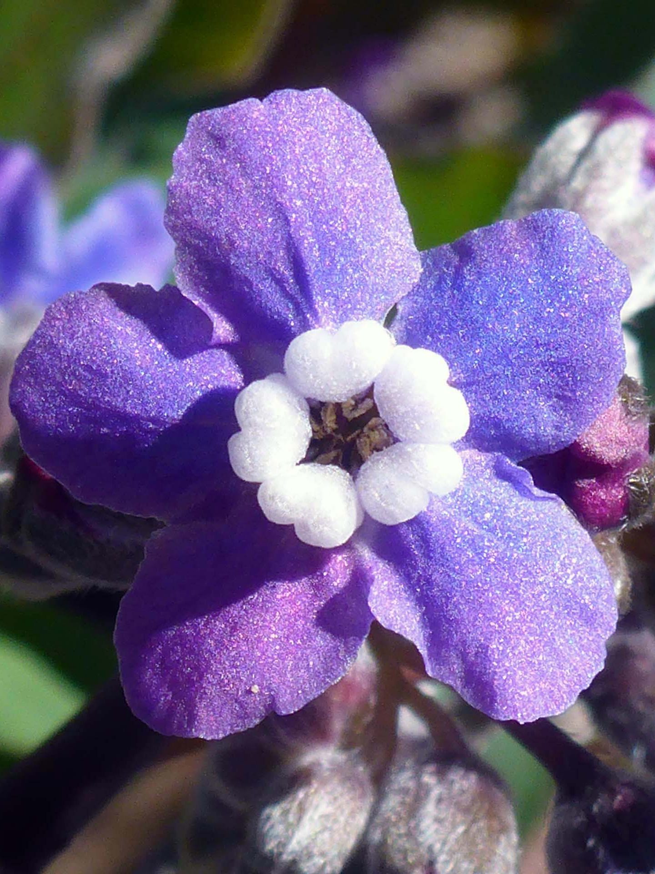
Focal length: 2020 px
Question: what depth is the ring of white bumps at
Answer in mm. Return JSON.
Answer: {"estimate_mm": 33}

Question: What is the depth value of the purple flower at 239,326 in mm? Return JSON.
Answer: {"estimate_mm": 34}

Question: distance camera the point at 636,179
Answer in mm. Return JSON.
Answer: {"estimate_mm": 43}

Question: From this vantage point, how far off is the point at 562,171 in mm? Return JSON.
Answer: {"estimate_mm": 43}

Question: Find out if the point at 215,211 is farther than 55 millimeters from the camera
Return JSON.
Answer: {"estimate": false}

Question: what depth is the point at 249,619 at
Answer in mm. Return JSON.
Answer: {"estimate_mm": 33}

Question: If you measured straight from the purple flower at 239,326 to the ring of white bumps at 385,469 with a ruler, what would you get in mm? Return JSON.
Answer: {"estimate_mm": 3}

Question: I'm wondering how far the point at 215,211 is from the point at 249,619. Answer in mm. Return JSON.
Answer: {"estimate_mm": 7}

